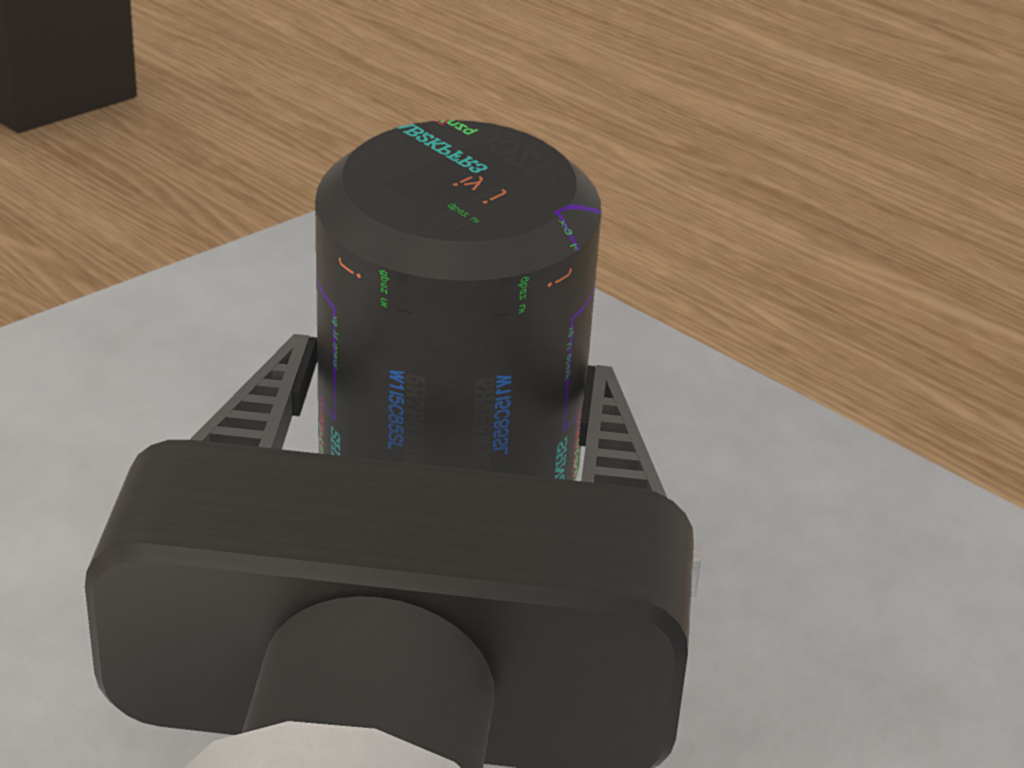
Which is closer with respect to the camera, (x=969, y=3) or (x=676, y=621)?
(x=676, y=621)

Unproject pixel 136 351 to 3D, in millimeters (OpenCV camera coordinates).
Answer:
(-132, -11, 699)

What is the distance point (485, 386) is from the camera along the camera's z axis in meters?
0.442

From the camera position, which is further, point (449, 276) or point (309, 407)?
point (309, 407)

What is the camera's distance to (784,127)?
3.006m

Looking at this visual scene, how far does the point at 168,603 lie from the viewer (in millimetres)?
386

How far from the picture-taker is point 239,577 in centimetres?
37.9

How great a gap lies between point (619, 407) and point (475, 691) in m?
0.104

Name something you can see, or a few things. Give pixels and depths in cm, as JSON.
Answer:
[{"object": "jar", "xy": [455, 300], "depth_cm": 42.7}]

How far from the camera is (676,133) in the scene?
2974 mm

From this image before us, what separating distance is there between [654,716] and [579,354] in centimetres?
10.0

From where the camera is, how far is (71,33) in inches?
113.46

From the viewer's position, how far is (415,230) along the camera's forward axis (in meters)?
0.428

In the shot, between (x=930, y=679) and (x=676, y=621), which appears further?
(x=930, y=679)

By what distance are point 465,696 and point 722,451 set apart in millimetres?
302

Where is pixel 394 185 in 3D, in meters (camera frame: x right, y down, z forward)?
(-0.026, -0.044, 0.443)

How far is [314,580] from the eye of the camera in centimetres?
37.8

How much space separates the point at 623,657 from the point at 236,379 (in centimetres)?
33.0
